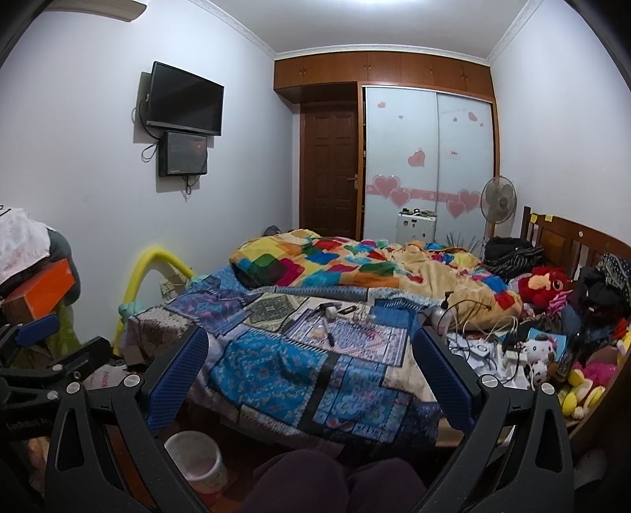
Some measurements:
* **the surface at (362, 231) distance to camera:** 253.5 centimeters.
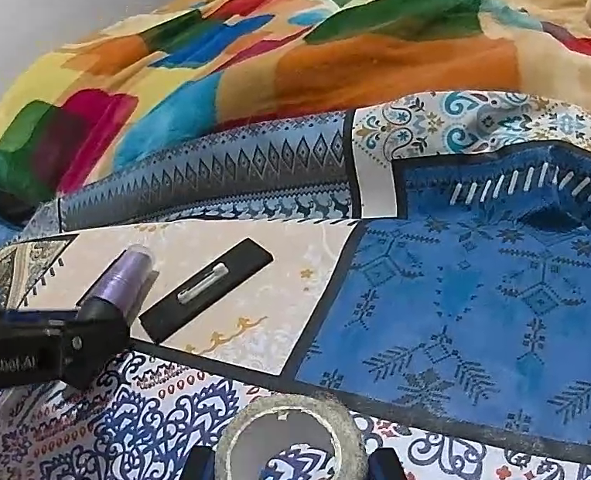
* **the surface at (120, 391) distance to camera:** 20.8 centimeters.
